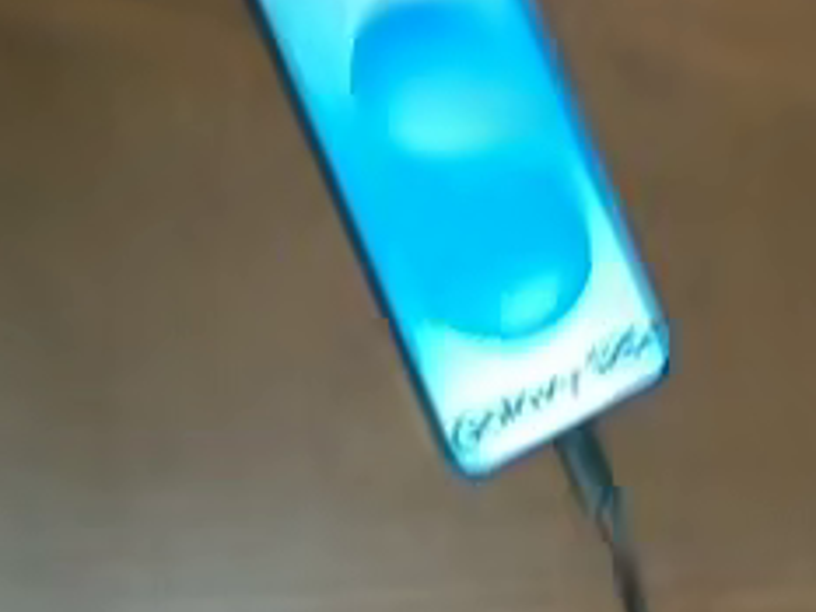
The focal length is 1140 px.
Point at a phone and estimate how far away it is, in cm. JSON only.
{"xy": [411, 43], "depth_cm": 31.5}
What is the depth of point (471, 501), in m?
0.320
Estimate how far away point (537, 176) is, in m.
0.325
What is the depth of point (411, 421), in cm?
31.5
